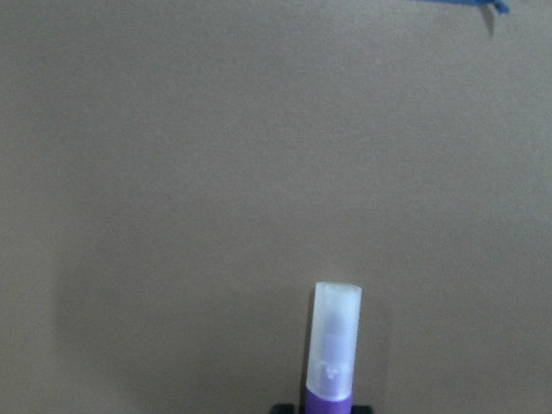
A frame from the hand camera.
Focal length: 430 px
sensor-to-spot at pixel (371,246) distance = 15.4 centimeters
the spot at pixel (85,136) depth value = 15.4 centimeters
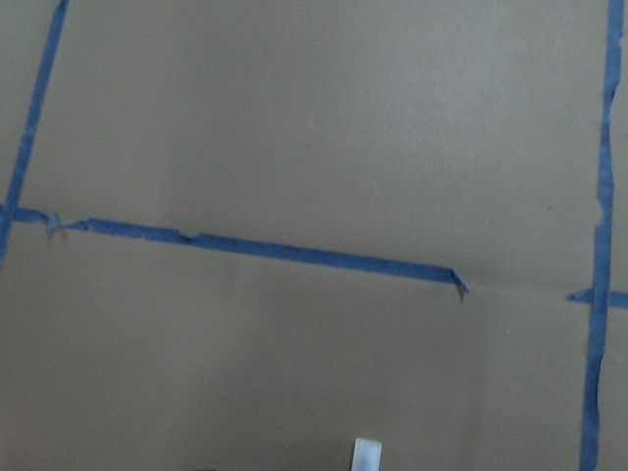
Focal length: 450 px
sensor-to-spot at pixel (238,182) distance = 31.2 centimeters
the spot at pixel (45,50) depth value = 34.0 centimeters
